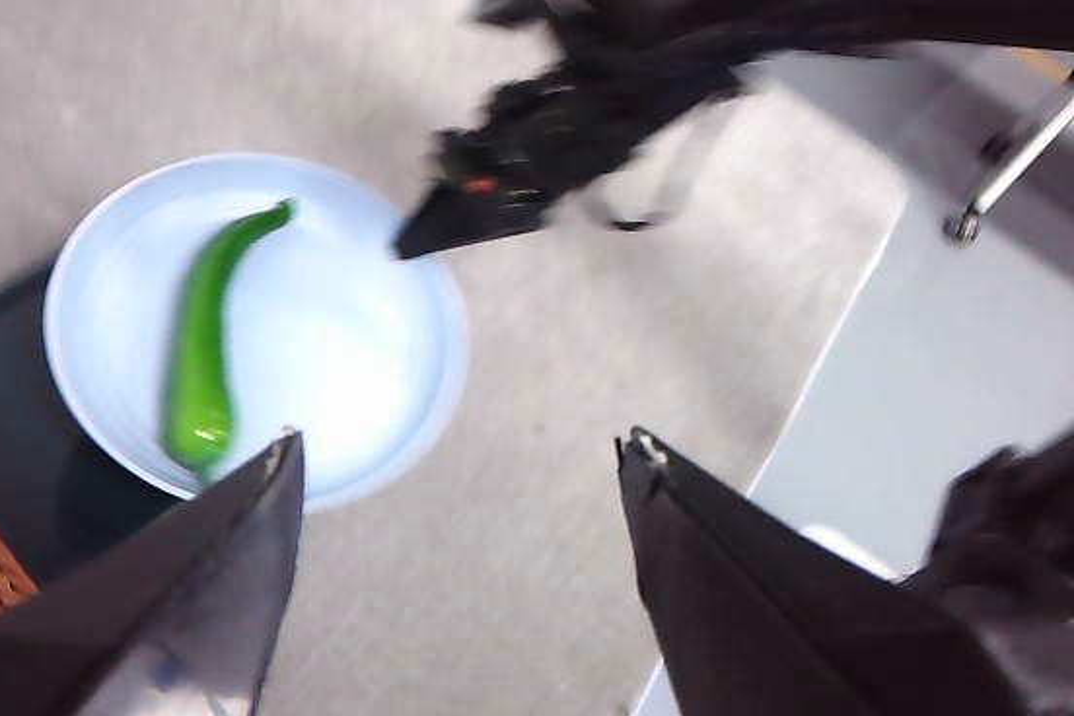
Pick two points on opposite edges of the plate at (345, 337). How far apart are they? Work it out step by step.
Real size: about 23.5 cm
Edge pixels: (46, 309), (466, 348)
Size in the image = sqrt((466 - 46)^2 + (348 - 309)^2) = 422 px
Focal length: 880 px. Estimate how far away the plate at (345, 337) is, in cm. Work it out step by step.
Distance from the camera = focal length * real size / size in the image = 880 * 23.5 / 422 = 49.0 cm
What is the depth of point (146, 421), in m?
0.467
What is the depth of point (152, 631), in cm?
7.6
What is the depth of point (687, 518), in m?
0.100
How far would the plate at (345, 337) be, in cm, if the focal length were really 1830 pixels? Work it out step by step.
Distance from the camera = focal length * real size / size in the image = 1830 * 23.5 / 422 = 101.9 cm
